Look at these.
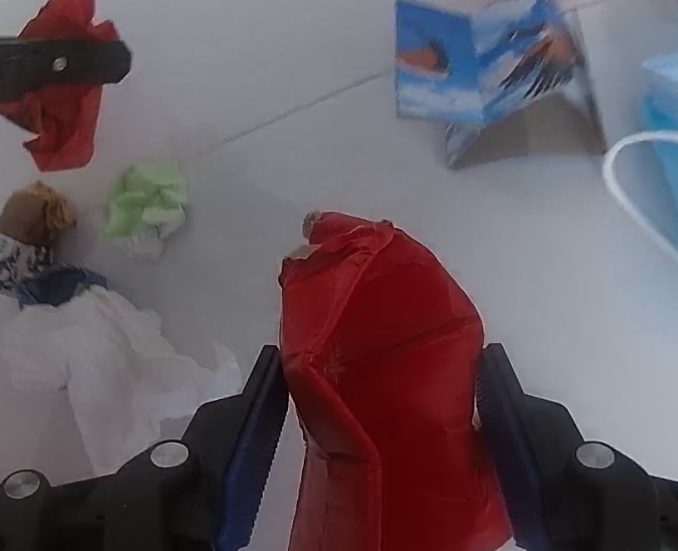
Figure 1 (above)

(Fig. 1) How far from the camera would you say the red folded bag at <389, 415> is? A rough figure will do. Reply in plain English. Somewhere near 4 in.
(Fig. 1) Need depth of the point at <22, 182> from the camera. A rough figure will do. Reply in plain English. Roughly 10 in from the viewpoint.
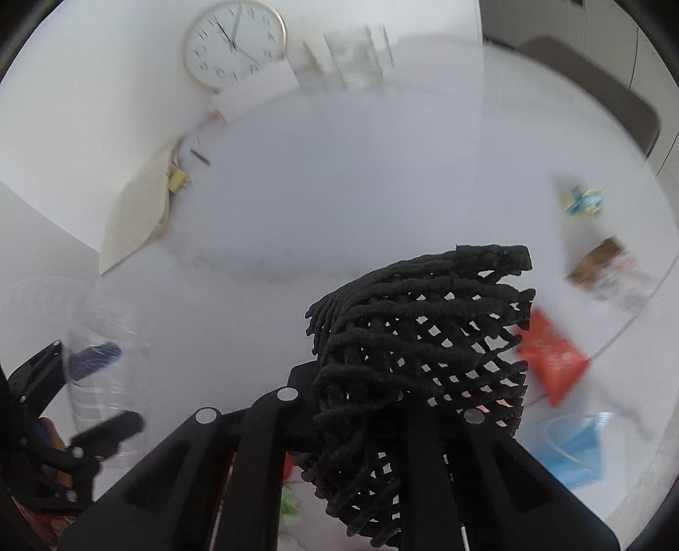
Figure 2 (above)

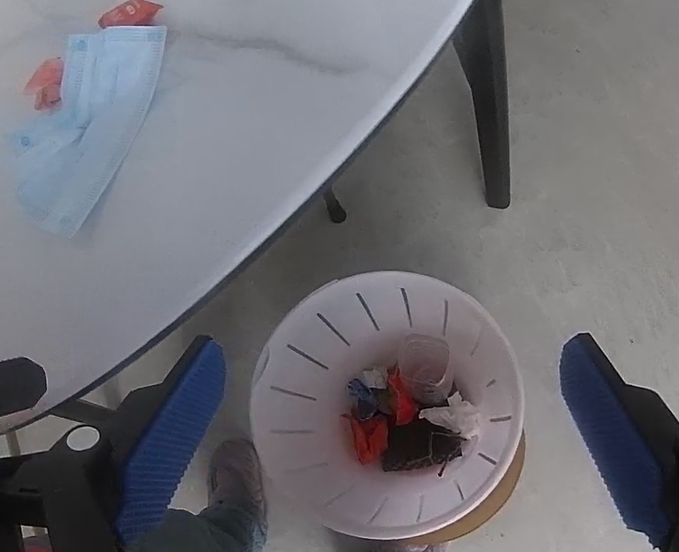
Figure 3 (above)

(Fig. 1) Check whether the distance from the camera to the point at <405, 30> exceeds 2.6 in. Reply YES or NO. YES
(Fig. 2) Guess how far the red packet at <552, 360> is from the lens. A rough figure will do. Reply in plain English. Close to 6 in.
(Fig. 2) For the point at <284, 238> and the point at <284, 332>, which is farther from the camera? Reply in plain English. It's the point at <284, 238>.
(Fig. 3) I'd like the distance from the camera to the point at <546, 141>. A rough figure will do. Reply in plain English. Roughly 40 in from the viewpoint.
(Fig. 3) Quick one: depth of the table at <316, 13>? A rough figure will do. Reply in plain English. The table at <316, 13> sits about 12 in away.
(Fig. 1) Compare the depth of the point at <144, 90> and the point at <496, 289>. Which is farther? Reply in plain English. The point at <144, 90> sits farther back.
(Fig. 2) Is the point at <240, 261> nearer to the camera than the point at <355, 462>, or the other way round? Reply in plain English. Going with the point at <355, 462>.
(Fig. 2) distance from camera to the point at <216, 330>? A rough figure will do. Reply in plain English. 10 in or so.
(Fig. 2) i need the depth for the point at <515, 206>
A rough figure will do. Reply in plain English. It's 9 in away.
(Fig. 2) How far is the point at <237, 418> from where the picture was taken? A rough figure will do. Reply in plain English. The camera is 3 in from the point at <237, 418>.
